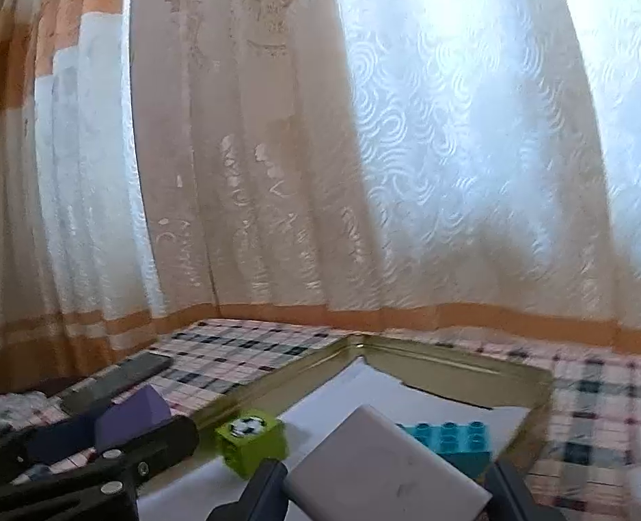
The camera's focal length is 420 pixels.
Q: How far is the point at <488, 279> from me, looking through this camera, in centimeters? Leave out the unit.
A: 45.8
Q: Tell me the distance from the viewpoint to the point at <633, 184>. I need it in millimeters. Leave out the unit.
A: 328
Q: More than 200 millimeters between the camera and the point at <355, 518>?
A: No.
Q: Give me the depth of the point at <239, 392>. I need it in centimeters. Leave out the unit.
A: 30.6
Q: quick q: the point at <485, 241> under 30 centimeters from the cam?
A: No.
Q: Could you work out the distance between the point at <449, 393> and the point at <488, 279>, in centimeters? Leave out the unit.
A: 18.1
